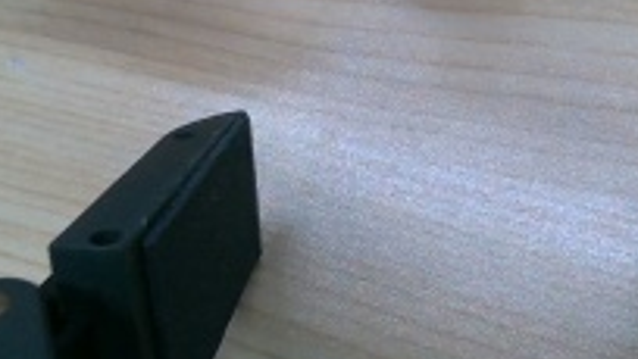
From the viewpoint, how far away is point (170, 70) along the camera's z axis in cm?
12.6

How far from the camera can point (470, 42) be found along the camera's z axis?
0.12 meters

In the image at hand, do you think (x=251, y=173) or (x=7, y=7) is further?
(x=7, y=7)

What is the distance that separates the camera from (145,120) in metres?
0.12

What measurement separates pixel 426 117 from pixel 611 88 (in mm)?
33

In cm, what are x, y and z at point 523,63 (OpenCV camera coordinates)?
(3.7, -2.1, 11.7)

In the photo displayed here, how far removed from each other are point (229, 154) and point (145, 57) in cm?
5.2

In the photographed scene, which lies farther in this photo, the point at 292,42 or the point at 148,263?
the point at 292,42

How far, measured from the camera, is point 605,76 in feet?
0.37

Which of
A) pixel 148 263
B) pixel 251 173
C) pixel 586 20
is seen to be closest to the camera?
pixel 148 263

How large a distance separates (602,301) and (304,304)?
1.76 inches

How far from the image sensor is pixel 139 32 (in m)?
0.13

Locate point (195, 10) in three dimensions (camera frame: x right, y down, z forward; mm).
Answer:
(-22, -32, 131)

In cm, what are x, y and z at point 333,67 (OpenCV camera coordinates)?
(0.3, -2.0, 12.2)

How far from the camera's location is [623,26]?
11.7 cm

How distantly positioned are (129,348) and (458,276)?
53 millimetres

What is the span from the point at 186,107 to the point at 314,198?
0.03 metres

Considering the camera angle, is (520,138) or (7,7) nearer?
(520,138)

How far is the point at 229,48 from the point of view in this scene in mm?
126

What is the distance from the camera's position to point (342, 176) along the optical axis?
11.3 cm

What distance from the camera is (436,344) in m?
0.10

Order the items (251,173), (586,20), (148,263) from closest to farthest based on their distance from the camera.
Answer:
1. (148,263)
2. (251,173)
3. (586,20)
